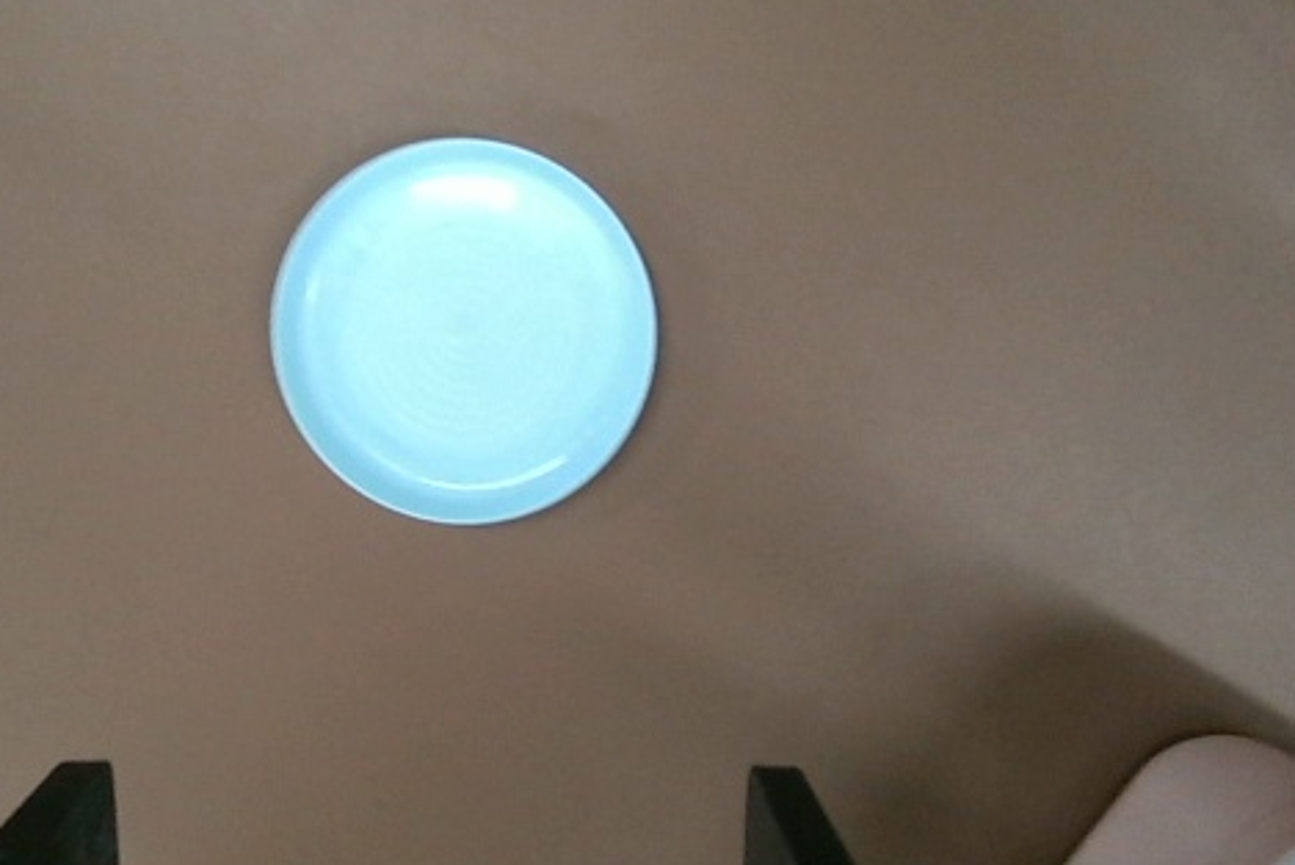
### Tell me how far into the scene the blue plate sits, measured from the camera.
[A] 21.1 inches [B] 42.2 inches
[A] 21.1 inches

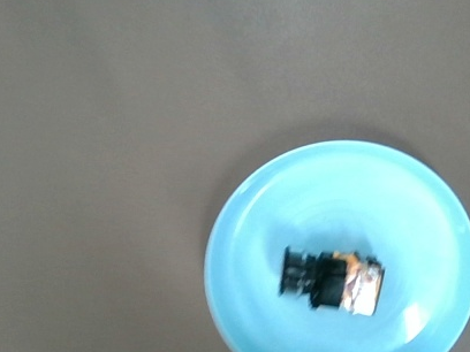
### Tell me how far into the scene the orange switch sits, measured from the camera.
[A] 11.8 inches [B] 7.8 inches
[A] 11.8 inches

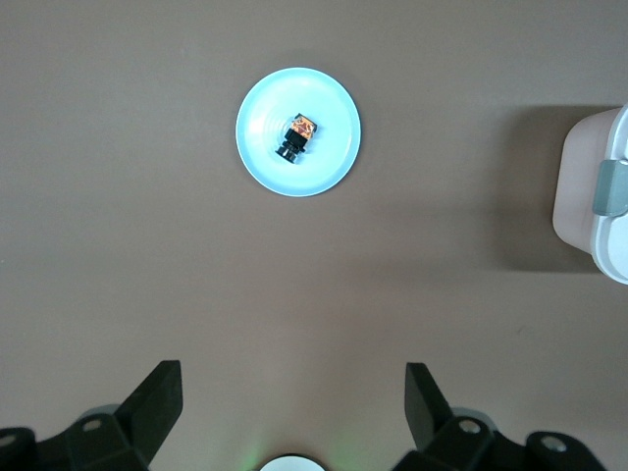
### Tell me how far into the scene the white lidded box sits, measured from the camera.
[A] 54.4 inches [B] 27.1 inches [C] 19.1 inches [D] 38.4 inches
[C] 19.1 inches

